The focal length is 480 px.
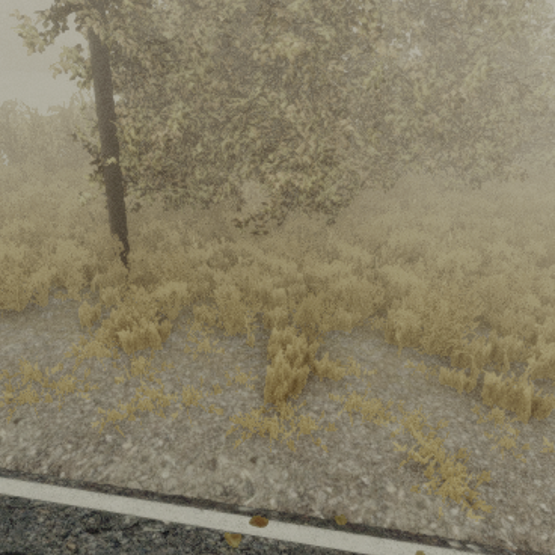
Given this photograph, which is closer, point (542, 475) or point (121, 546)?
point (121, 546)

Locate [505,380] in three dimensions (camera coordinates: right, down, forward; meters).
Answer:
(2.40, 1.12, 5.31)

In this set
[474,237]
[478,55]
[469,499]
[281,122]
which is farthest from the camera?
[478,55]

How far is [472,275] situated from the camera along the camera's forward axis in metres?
8.39

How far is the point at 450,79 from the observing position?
9.15 metres

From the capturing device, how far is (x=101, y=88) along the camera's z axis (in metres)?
7.04

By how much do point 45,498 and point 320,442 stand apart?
2.52m

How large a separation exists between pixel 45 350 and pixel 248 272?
305 centimetres

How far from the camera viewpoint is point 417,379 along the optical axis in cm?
575

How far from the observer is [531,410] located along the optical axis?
210 inches

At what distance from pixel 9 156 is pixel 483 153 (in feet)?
39.3

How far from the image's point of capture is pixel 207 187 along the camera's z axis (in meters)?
8.91

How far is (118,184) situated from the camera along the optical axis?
7.65 m

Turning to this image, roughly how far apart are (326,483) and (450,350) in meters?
2.68

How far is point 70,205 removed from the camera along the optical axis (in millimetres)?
9611

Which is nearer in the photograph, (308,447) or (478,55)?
(308,447)

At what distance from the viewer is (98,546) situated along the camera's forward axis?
343 cm

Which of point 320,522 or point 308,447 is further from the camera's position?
point 308,447

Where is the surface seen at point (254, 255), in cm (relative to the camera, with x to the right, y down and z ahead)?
(-43, -34, 821)

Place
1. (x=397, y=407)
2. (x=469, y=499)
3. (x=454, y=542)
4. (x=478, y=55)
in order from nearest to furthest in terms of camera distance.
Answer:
(x=454, y=542) < (x=469, y=499) < (x=397, y=407) < (x=478, y=55)

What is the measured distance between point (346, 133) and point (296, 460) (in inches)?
185

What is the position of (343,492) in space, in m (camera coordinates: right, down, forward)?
(0.57, 1.92, 4.24)
